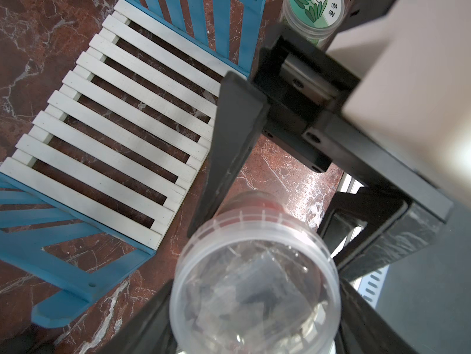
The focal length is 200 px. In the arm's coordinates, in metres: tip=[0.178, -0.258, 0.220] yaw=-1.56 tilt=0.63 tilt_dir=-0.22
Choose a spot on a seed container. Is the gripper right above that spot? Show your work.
Seed container: pixel (256, 294)
Where the gripper would land: (256, 288)
Error right in the picture ≈ -0.002 m
Error up in the picture ≈ 0.002 m
Picture right, in the arm's axes = (cos(yaw), sin(yaw)) = (cos(-1.56), sin(-1.56)) = (0.011, -1.000)
Picture up, in the arm's axes = (-sin(yaw), cos(yaw)) = (1.000, 0.011)
Move = error right × picture right + error up × picture up = -0.002 × (0.011, -1.000) + 0.002 × (1.000, 0.011) = (0.002, 0.002) m
New position = tip + move = (0.178, -0.258) + (0.002, 0.002) = (0.180, -0.256) m
Distance to move = √(0.002² + 0.002²) = 0.003 m
Lined up (within 0.02 m)? 0.003 < 0.02, so yes
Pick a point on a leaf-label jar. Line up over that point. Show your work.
Leaf-label jar: pixel (312, 15)
Where the gripper would land: (256, 288)
Error right in the picture ≈ 0.095 m
Error up in the picture ≈ 0.271 m
Picture right, in the arm's axes = (cos(yaw), sin(yaw)) = (cos(-1.56), sin(-1.56)) = (0.011, -1.000)
Picture up, in the arm's axes = (-sin(yaw), cos(yaw)) = (1.000, 0.011)
Move = error right × picture right + error up × picture up = 0.095 × (0.011, -1.000) + 0.271 × (1.000, 0.011) = (0.272, -0.092) m
New position = tip + move = (0.178, -0.258) + (0.272, -0.092) = (0.450, -0.350) m
Distance to move = √(0.272² + (-0.092)²) = 0.287 m
Lined up before moving (within 0.02 m)? 0.287 ≥ 0.02, so no
